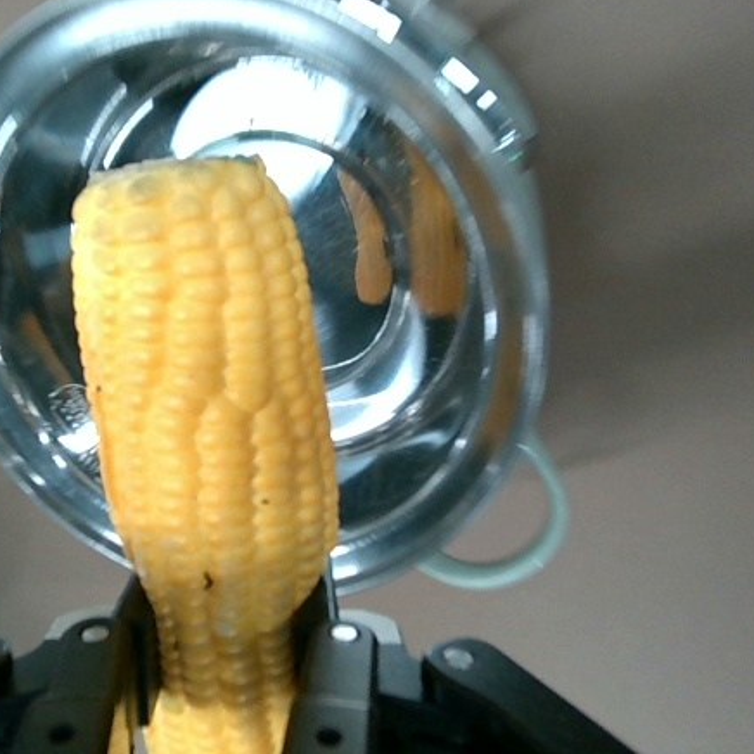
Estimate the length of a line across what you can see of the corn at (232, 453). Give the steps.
Actual size ~ 4.3 cm
Edge pixels: (103, 474), (328, 439)
Size in pixels = sqrt((328 - 103)**2 + (474 - 439)**2) = 228 px
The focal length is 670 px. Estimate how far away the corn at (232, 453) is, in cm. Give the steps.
Distance from the camera = focal length * actual size / size in pixels = 670 * 4.3 / 228 = 12.6 cm
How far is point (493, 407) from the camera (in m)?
0.23
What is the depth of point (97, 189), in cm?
12.0
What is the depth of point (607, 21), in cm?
28.8
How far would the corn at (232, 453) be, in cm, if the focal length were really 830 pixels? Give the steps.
Distance from the camera = focal length * actual size / size in pixels = 830 * 4.3 / 228 = 15.7 cm
